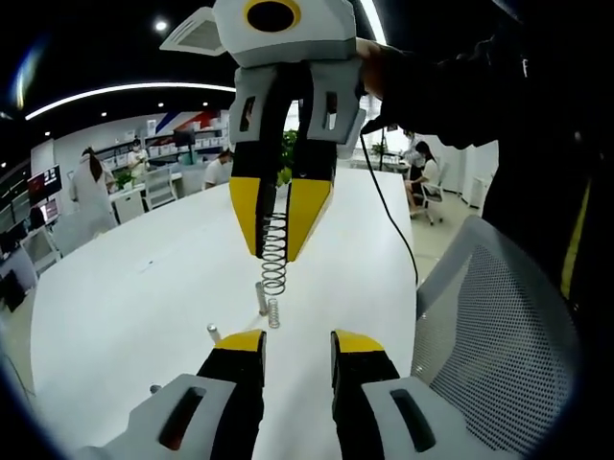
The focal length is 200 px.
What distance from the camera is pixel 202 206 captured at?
2.842 feet

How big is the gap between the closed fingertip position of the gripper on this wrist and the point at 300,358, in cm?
14.2

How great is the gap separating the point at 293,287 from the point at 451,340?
0.890 ft

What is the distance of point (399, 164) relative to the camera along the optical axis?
2.725 metres

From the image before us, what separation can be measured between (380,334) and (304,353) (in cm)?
10.8

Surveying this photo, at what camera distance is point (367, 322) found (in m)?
0.270

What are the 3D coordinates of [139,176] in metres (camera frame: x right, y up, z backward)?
(-2.718, 1.023, -2.466)

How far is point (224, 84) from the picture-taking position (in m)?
3.491

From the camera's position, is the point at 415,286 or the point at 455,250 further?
the point at 415,286

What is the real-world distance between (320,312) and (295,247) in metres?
0.217

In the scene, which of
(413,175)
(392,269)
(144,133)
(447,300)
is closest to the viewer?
(447,300)

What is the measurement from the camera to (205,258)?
447 mm

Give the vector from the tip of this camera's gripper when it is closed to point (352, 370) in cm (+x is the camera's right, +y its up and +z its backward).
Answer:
(1.7, 0.5, 4.8)

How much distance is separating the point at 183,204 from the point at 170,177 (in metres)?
2.285

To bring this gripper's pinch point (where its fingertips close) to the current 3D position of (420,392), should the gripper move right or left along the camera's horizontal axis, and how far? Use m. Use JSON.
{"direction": "right", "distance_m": 0.037}

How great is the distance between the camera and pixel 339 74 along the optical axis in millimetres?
89

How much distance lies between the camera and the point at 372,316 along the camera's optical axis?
0.918 feet

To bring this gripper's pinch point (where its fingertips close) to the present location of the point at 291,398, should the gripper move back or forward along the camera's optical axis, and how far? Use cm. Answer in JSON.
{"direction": "forward", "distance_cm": 5.7}

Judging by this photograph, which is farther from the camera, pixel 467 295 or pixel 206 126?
pixel 206 126

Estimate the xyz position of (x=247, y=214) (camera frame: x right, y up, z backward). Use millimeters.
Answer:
(-32, 14, -112)

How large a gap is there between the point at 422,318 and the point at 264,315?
26.3 cm

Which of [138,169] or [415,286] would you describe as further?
[138,169]

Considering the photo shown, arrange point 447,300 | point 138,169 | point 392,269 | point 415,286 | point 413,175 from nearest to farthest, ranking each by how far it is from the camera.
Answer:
point 447,300 < point 415,286 < point 392,269 < point 413,175 < point 138,169

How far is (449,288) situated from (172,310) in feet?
1.517

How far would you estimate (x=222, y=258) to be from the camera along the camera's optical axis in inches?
17.61

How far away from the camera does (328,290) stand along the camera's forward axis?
1.121ft

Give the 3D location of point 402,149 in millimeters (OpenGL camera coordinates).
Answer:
(1694, 1495, -2914)
